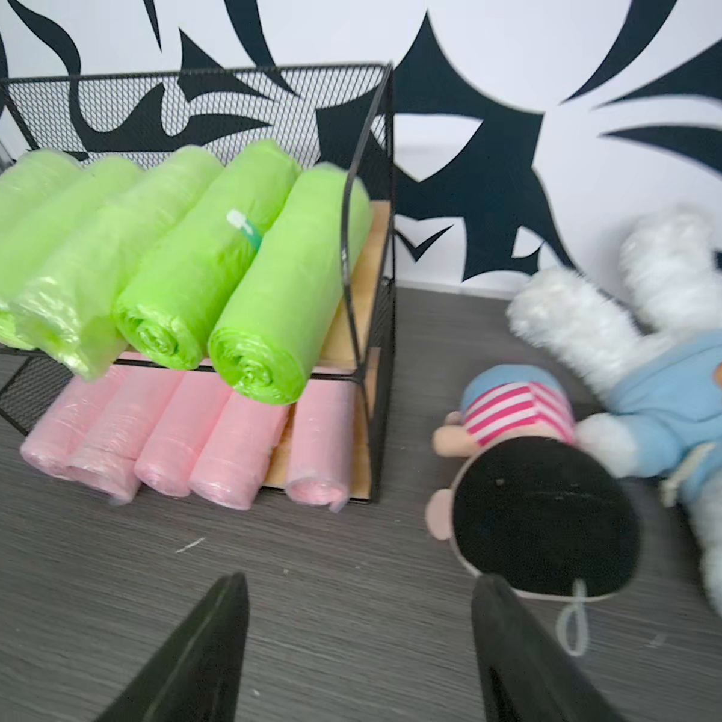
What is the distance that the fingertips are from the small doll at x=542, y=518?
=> Roughly 17.1 cm
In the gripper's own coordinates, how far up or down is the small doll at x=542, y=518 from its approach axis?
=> Down: 8.9 cm
